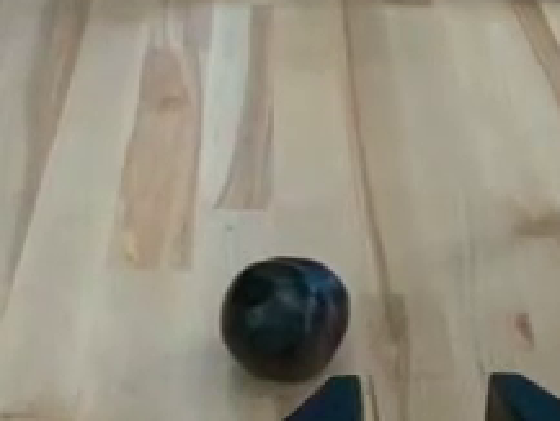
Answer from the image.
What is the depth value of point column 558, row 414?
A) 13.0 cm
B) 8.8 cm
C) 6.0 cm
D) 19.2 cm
B
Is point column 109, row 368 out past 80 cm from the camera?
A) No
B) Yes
A
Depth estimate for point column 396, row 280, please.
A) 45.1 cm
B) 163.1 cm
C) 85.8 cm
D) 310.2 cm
A
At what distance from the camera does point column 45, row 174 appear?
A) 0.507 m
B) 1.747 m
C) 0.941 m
A
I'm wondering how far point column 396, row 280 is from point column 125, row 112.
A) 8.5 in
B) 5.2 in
A
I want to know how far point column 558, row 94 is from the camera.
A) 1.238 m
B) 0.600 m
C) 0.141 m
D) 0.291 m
B
